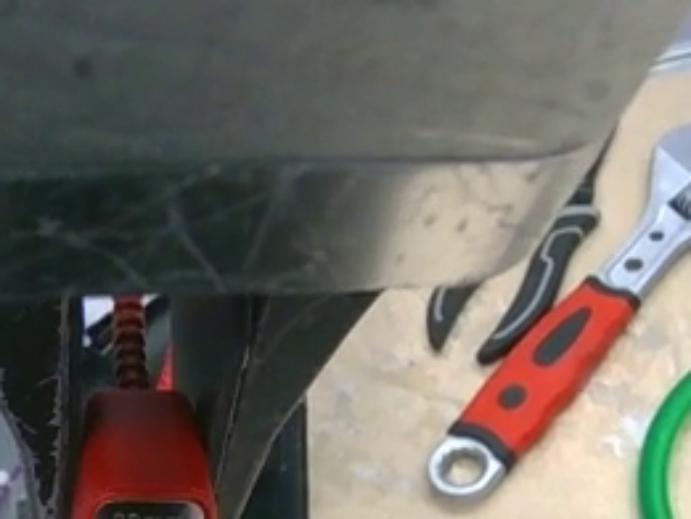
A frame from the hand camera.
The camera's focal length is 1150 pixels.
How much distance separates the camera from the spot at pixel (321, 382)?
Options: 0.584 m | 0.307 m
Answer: 0.584 m
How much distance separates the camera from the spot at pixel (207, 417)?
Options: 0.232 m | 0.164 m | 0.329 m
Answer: 0.164 m
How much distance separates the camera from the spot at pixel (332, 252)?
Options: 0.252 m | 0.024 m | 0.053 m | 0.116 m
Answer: 0.053 m
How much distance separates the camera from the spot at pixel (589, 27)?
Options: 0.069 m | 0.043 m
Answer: 0.043 m
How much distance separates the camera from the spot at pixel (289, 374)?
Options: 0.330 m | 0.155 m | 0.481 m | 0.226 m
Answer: 0.155 m
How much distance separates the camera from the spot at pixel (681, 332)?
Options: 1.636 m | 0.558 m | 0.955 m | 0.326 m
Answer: 0.558 m
